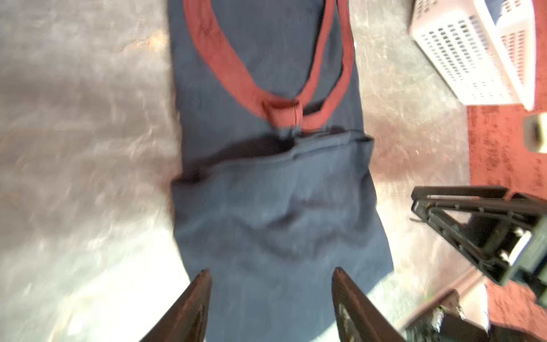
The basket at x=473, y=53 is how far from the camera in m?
0.353
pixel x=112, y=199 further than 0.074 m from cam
Yes
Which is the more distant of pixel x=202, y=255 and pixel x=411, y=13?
pixel x=411, y=13
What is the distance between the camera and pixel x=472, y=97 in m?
0.453
